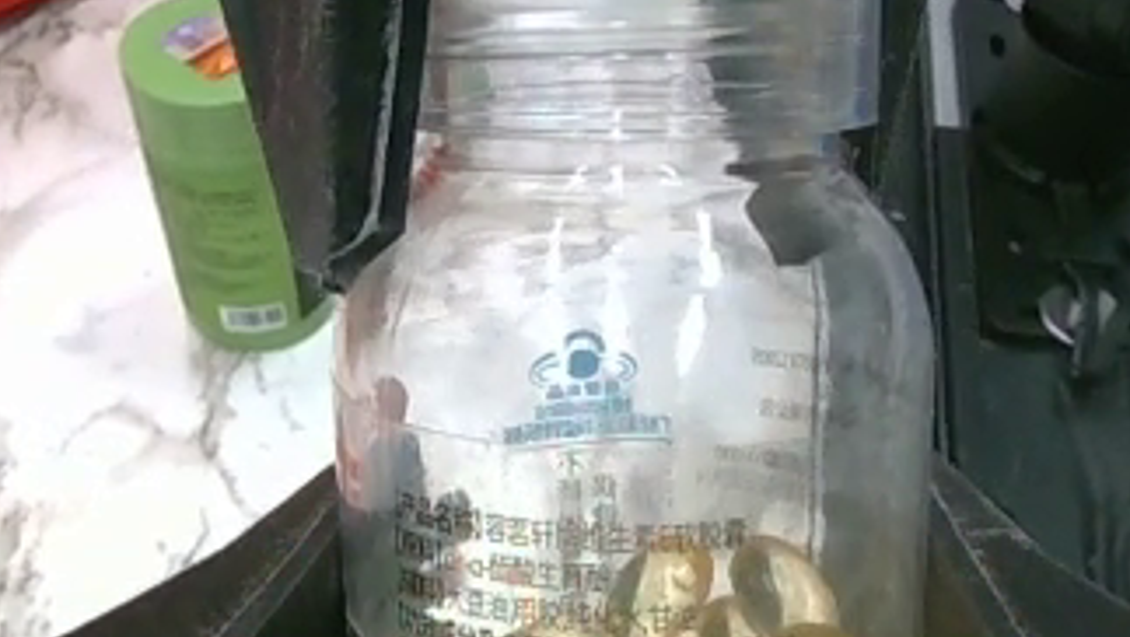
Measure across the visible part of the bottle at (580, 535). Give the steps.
Actual span: about 4.6 cm
Endpoints: (348, 535), (921, 535)
Apparent span = 921 - 348 = 573 px
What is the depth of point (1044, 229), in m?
0.510
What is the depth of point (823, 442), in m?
0.103
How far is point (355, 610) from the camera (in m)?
0.113
